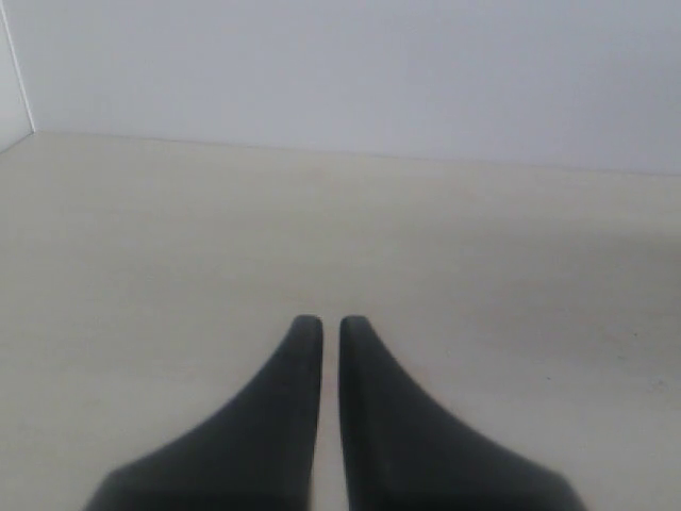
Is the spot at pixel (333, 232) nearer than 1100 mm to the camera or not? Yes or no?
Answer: yes
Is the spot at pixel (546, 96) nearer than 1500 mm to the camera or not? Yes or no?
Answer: yes
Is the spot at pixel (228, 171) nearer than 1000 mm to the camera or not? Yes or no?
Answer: yes
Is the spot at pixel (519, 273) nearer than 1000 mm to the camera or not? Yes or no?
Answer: yes
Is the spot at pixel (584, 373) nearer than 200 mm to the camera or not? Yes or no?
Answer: no
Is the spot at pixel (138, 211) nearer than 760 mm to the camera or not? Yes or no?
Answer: yes
